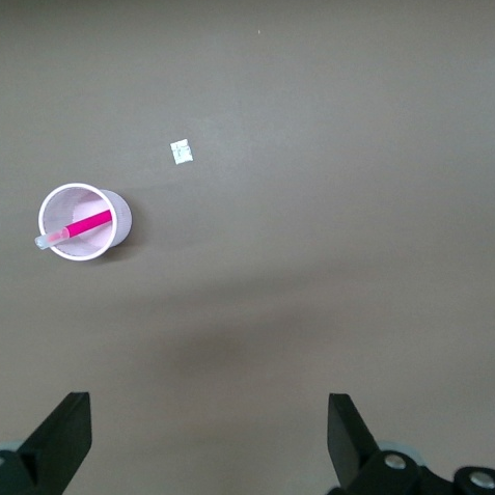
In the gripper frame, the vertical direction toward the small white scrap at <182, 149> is up.
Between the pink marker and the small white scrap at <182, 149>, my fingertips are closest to the pink marker.
